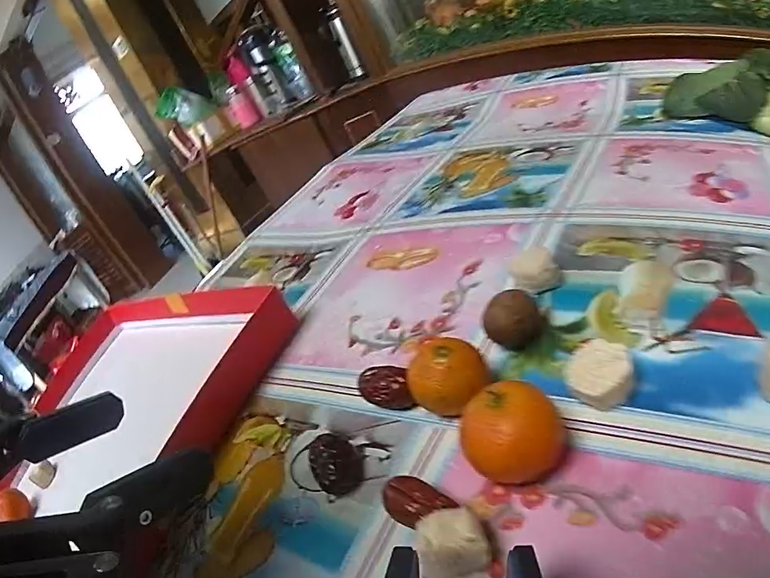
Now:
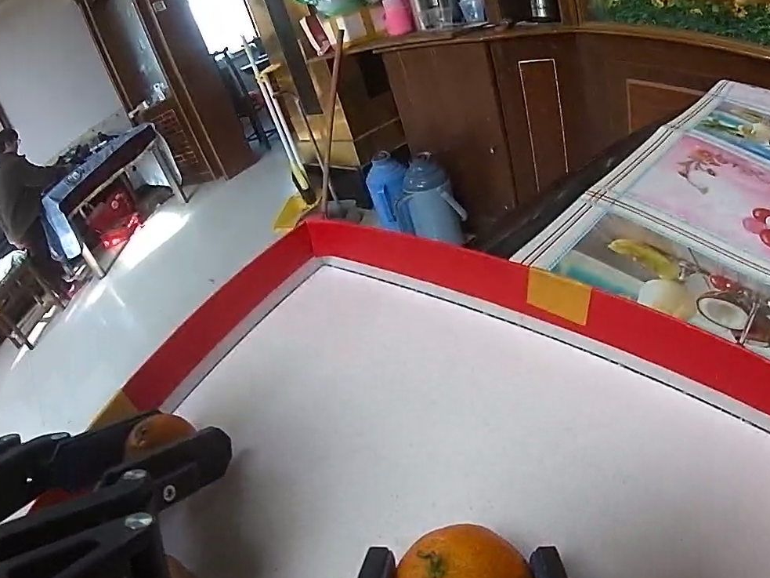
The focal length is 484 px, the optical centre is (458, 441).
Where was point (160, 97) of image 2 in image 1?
[73, 224]
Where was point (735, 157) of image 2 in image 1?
[368, 163]
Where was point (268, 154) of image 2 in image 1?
[181, 257]
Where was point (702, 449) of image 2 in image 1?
[221, 343]
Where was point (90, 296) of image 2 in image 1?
hidden
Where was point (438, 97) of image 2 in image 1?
[291, 173]
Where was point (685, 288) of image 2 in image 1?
[270, 271]
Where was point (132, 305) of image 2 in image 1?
hidden
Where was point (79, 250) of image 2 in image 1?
[32, 380]
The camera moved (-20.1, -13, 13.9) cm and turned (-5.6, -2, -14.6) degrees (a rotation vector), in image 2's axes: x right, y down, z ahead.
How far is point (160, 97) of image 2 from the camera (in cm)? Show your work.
In image 1: (73, 224)
Lens distortion: too large to triangulate
Estimated depth ≈ 241.9 cm
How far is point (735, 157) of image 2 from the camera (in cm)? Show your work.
In image 1: (368, 163)
Lens distortion: too large to triangulate
Estimated depth ≈ 26.6 cm
